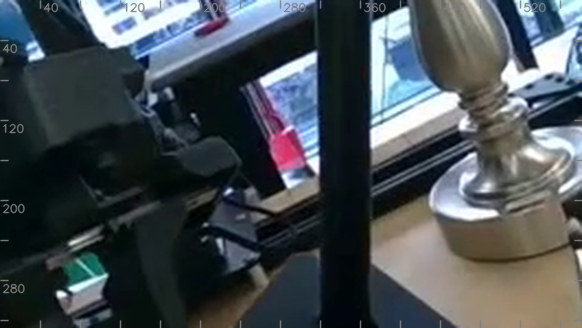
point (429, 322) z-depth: 8.1 centimeters
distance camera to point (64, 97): 24.8 centimeters
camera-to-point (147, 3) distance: 346.6 centimeters
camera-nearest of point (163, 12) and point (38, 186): point (38, 186)
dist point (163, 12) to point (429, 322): 354.8 centimeters
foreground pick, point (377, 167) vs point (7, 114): point (7, 114)
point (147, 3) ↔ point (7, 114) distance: 336.0 centimeters
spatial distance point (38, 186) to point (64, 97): 4.5 centimeters
